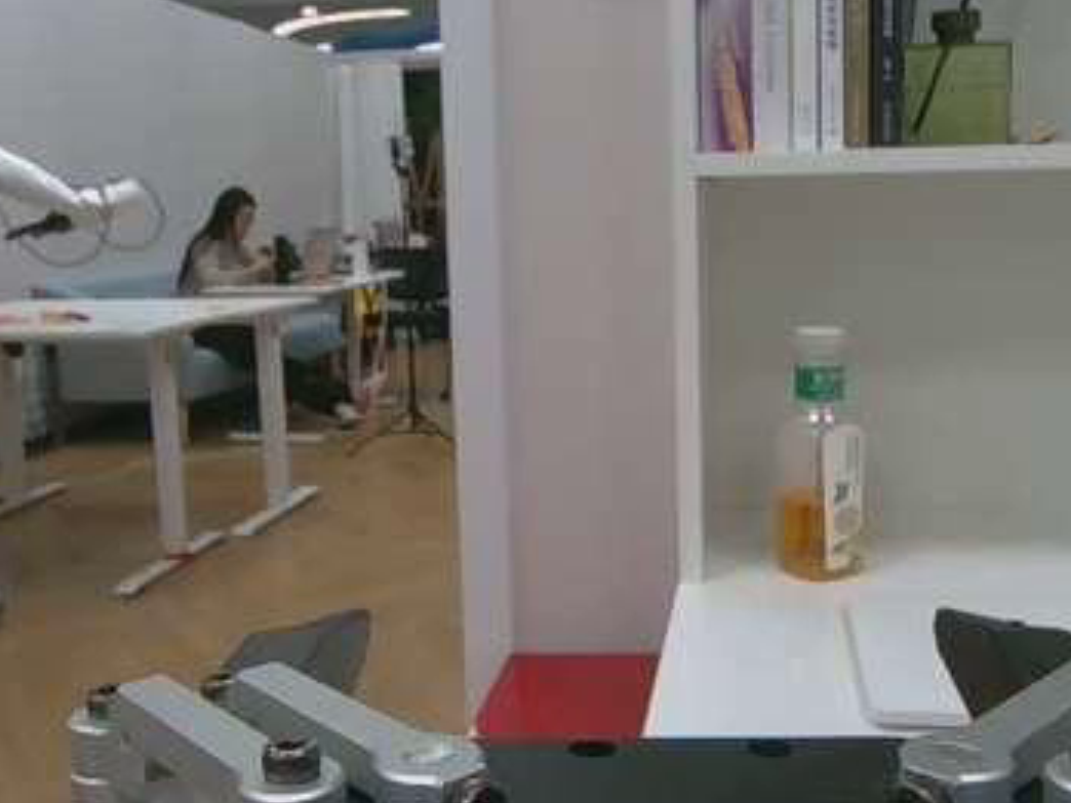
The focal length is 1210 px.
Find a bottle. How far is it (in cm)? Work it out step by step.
Position in the image: (817, 499)
Opposite edges: (820, 327), (820, 579)
Apparent size = 579 − 327 = 252 px
Real size ≈ 20.4 cm
Depth = focal length × real size / apparent size = 1210 × 20.4 / 252 = 98.0 cm
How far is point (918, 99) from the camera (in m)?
1.025
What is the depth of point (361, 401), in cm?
622.2
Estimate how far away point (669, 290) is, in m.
1.206
